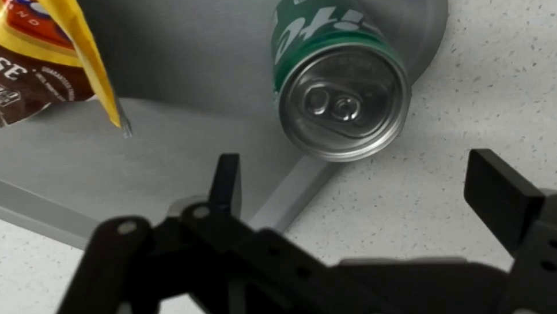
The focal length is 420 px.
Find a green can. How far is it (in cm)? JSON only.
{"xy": [341, 82], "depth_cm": 16.5}
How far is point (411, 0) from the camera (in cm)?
25.0
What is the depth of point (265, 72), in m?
0.274
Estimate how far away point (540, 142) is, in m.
0.315
